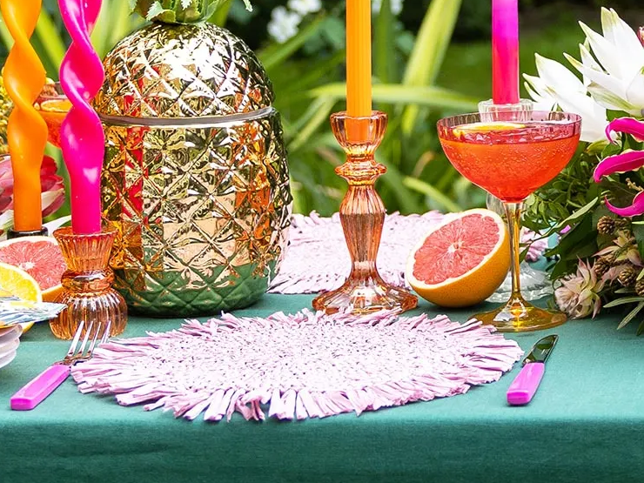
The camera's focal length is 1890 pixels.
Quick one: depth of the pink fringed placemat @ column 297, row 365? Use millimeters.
1492 millimeters
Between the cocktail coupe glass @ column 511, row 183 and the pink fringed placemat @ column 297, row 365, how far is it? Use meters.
0.240 meters
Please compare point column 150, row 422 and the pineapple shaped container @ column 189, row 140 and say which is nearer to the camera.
Point column 150, row 422
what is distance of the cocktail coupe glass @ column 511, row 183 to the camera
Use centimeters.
155.9 centimeters
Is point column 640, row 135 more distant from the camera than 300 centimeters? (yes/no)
No
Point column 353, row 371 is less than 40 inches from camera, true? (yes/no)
No
